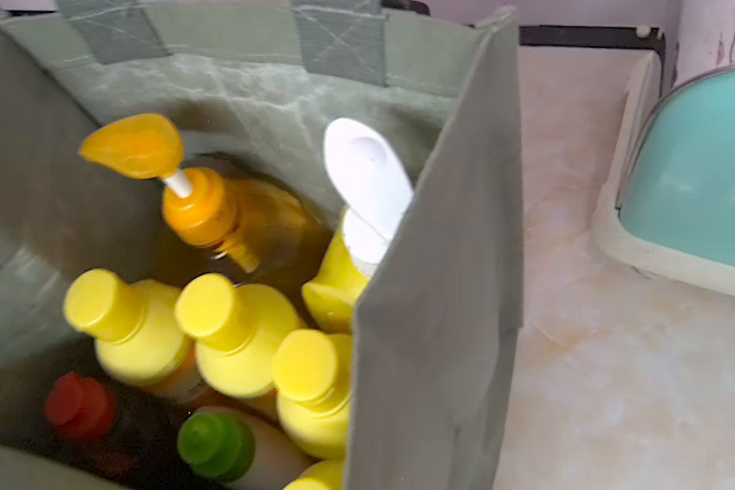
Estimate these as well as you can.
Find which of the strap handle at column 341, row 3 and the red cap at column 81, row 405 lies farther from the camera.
the red cap
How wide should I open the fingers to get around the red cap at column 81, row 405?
1.4in
